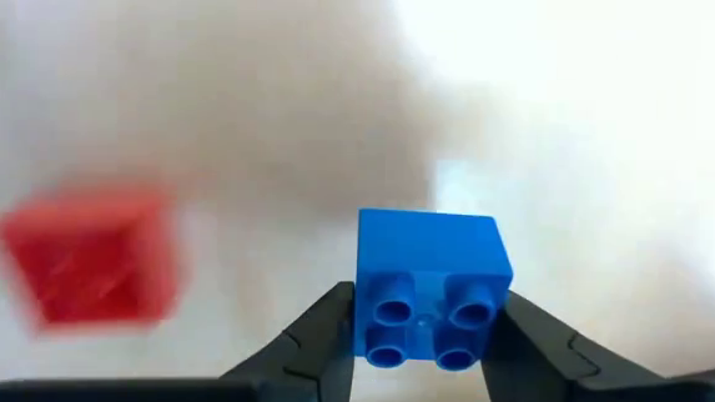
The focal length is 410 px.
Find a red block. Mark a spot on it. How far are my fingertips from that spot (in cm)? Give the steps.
Where the fingertips would meet: at (418, 296), depth ≈ 10.9 cm
Red block: at (84, 255), depth ≈ 9.3 cm
Ahead = object depth − fingertip depth = 9.3 − 10.9 = -1.6 cm
Right of the fingertips ≈ -7.9 cm
Down from the fingertips ≈ -1.2 cm
Straight-line distance = √(ahead² + right² + down²) = √((-1.6)² + (-7.9)² + (-1.2)²) = 8.1 cm
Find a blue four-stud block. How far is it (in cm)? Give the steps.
Pixel: (427, 281)
Opposite edges: (356, 286), (505, 295)
Span in pixels = √((505 − 356)² + (295 − 286)²) = 149 px
Real span ≈ 3.1 cm
Depth = focal length × real span / span in pixels = 410 × 3.1 / 149 = 8.5 cm
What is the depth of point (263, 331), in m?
0.14
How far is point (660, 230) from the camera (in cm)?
13.7
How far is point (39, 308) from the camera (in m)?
0.10
